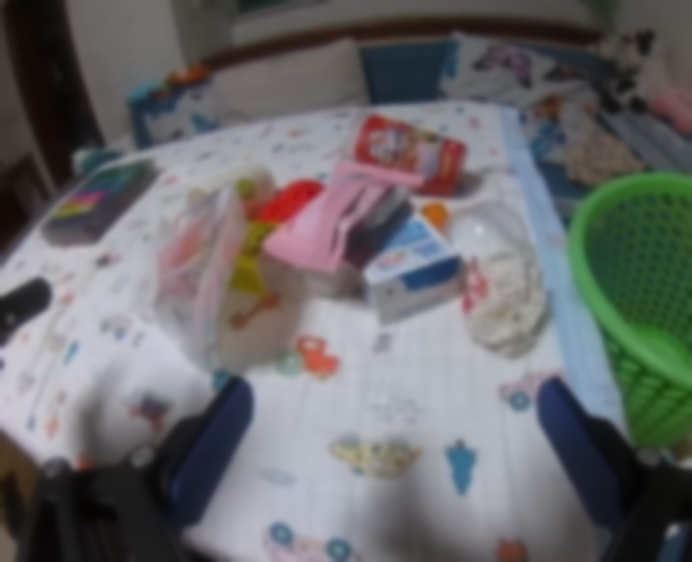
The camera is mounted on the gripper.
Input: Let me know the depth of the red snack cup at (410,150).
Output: Roughly 12.9 inches.
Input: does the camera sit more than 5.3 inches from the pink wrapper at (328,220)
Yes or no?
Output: Yes.
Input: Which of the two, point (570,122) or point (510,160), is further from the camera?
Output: It's point (570,122).
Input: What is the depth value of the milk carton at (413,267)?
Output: Roughly 9.0 inches from the viewpoint.
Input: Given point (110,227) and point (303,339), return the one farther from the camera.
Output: Farther: point (110,227)
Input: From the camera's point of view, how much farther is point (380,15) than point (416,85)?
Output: Roughly 15.5 inches farther from the camera.
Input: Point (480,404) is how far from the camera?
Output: Approximately 7.6 inches.
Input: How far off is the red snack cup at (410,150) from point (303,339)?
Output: I'd say 8.0 inches.
